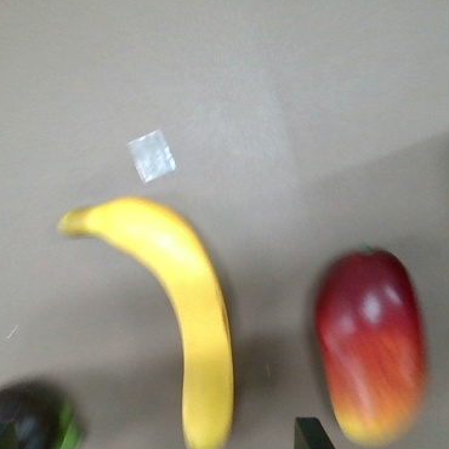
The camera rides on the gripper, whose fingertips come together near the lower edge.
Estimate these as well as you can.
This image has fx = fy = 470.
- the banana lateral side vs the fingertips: left
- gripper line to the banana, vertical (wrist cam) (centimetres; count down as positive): -6.7
